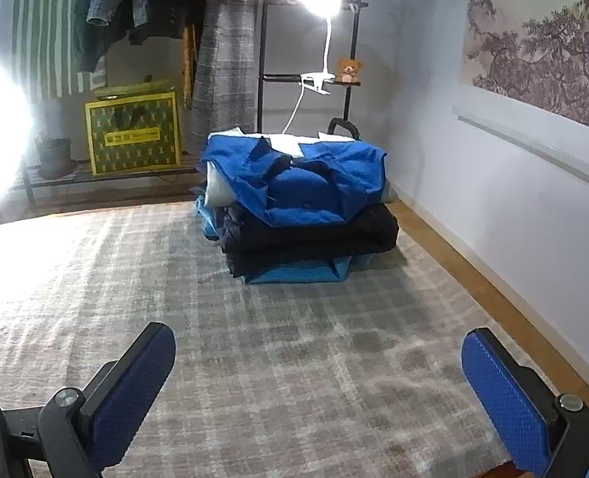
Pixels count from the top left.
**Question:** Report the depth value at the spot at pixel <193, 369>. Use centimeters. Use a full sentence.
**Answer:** The distance from the camera to the spot at pixel <193, 369> is 36.1 centimeters.

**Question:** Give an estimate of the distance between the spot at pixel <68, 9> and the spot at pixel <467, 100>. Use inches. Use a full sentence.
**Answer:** As the crow flies, the spot at pixel <68, 9> to the spot at pixel <467, 100> is 59.3 inches.

